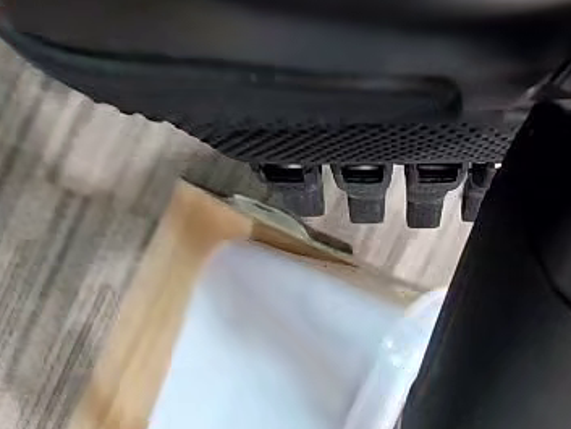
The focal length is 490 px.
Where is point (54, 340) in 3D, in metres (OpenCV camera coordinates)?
(-0.275, 0.159, 0.675)

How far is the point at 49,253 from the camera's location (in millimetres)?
645

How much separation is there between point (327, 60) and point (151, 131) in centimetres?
63.5

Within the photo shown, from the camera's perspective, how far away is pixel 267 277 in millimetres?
506

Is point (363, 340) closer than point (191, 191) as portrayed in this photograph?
Yes

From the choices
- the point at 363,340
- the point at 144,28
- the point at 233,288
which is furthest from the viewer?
the point at 233,288

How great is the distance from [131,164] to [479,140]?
0.62 m

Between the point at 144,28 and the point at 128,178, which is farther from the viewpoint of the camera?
the point at 128,178

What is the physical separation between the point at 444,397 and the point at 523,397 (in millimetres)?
13

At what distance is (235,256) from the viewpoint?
579 millimetres

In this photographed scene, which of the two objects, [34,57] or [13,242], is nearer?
[34,57]

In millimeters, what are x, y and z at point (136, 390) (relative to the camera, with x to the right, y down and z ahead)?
(-182, 225, 662)

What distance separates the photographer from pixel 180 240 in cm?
69.0

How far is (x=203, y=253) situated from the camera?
0.65 meters

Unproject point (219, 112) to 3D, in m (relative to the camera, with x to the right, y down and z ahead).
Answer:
(-0.008, -0.013, 0.069)

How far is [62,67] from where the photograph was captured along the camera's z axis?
0.215 feet

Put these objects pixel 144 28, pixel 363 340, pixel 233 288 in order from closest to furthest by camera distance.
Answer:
pixel 144 28 → pixel 363 340 → pixel 233 288

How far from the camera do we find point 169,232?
27.57 inches

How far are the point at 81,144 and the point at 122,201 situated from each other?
0.255 ft

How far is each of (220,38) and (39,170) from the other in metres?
0.62

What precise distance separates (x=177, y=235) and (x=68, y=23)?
64.8 centimetres

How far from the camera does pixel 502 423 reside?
2.35 inches

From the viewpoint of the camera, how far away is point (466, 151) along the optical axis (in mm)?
91
